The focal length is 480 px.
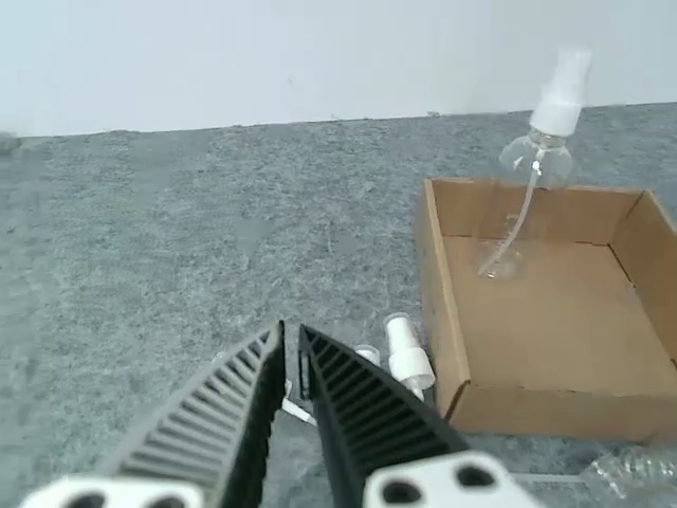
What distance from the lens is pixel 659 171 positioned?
44.7 centimetres

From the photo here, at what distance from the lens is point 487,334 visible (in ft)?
0.986

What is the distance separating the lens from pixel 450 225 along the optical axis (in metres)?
0.355

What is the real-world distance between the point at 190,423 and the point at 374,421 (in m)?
0.035

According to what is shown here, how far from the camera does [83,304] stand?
0.307 m

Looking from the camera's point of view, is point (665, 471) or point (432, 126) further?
point (432, 126)

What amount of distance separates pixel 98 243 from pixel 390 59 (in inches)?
12.06

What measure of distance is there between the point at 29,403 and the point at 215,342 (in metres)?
0.102

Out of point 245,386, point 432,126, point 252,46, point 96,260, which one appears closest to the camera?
point 245,386

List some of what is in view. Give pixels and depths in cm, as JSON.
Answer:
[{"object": "cardboard box", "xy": [442, 318], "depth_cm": 25.5}, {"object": "spray tops", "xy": [407, 355], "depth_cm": 26.3}]

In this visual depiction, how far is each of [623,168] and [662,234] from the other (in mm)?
167

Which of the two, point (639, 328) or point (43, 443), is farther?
point (639, 328)

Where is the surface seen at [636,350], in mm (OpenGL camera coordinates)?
(185, -57, -295)

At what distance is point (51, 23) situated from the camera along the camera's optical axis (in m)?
0.381

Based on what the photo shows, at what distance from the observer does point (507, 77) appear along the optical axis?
0.492m

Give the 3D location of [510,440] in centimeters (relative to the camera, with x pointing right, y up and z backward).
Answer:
(9.1, -9.6, -25.3)

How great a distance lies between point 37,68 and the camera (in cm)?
40.2

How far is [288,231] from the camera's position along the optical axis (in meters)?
0.364
